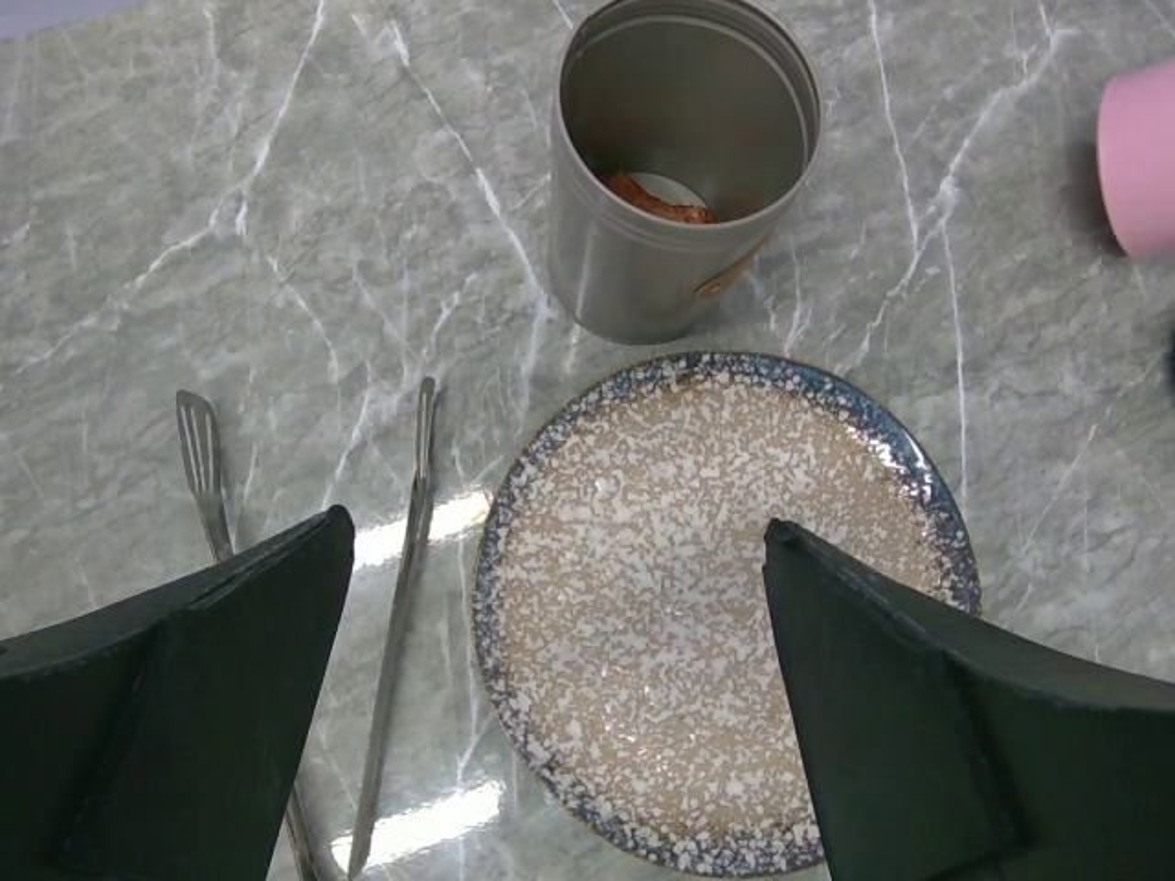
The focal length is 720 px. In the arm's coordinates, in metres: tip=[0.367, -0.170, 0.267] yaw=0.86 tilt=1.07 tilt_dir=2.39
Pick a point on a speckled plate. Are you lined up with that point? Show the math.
Speckled plate: at (626, 650)
Spot straight below the gripper: (539, 559)
Error right in the picture ≈ 0.049 m
Error up in the picture ≈ -0.048 m
Picture right, in the arm's axes = (cos(yaw), sin(yaw)) = (cos(0.86), sin(0.86)) = (0.652, 0.758)
Picture up, in the arm's axes = (-sin(yaw), cos(yaw)) = (-0.758, 0.652)
Move = error right × picture right + error up × picture up = 0.049 × (0.652, 0.758) + (-0.048) × (-0.758, 0.652) = (0.068, 0.006) m
Goal = tip + move = (0.367, -0.170) + (0.068, 0.006) = (0.435, -0.164) m
Length of the move = √(0.068² + 0.006²) = 0.068 m
Lined up (within 0.02 m)? 0.068 ≥ 0.02, so no
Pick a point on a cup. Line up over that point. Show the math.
Cup: at (691, 96)
Spot straight below the gripper: (539, 559)
Error right in the picture ≈ 0.066 m
Error up in the picture ≈ 0.215 m
Picture right, in the arm's axes = (cos(yaw), sin(yaw)) = (cos(0.86), sin(0.86)) = (0.652, 0.758)
Picture up, in the arm's axes = (-sin(yaw), cos(yaw)) = (-0.758, 0.652)
Move = error right × picture right + error up × picture up = 0.066 × (0.652, 0.758) + 0.215 × (-0.758, 0.652) = (-0.120, 0.190) m
Goal = tip + move = (0.367, -0.170) + (-0.120, 0.190) = (0.247, 0.020) m
Length of the move = √((-0.120)² + 0.190²) = 0.225 m
Already lined up (within 0.02 m)? 0.225 ≥ 0.02, so no
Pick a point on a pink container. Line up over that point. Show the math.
Pink container: at (1135, 118)
Spot straight below the gripper: (539, 559)
Error right in the picture ≈ 0.298 m
Error up in the picture ≈ 0.225 m
Picture right, in the arm's axes = (cos(yaw), sin(yaw)) = (cos(0.86), sin(0.86)) = (0.652, 0.758)
Picture up, in the arm's axes = (-sin(yaw), cos(yaw)) = (-0.758, 0.652)
Move = error right × picture right + error up × picture up = 0.298 × (0.652, 0.758) + 0.225 × (-0.758, 0.652) = (0.024, 0.373) m
Goal = tip + move = (0.367, -0.170) + (0.024, 0.373) = (0.391, 0.203) m
Length of the move = √(0.024² + 0.373²) = 0.374 m
Already lined up (within 0.02 m)? 0.374 ≥ 0.02, so no
